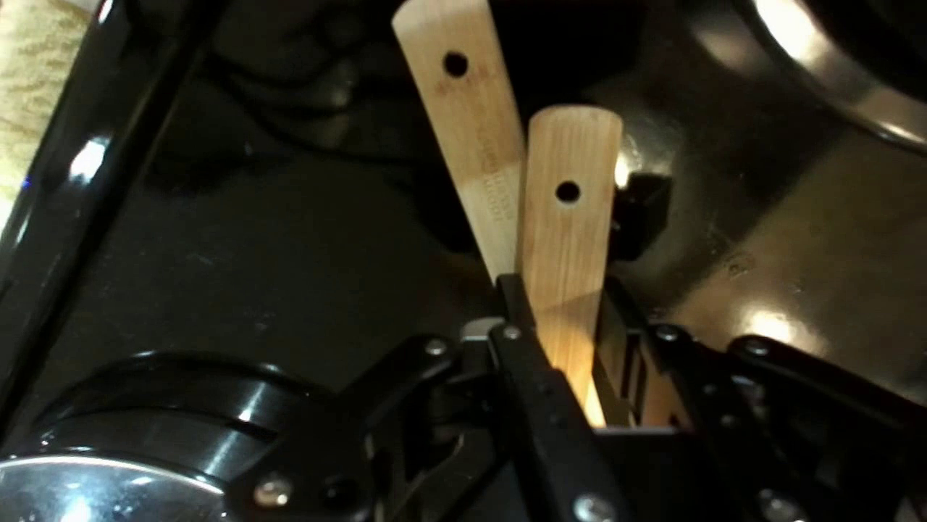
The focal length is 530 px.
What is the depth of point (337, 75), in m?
0.164
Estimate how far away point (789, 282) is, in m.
0.184
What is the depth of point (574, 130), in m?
0.144
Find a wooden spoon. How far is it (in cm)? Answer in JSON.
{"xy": [569, 238], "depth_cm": 15.5}
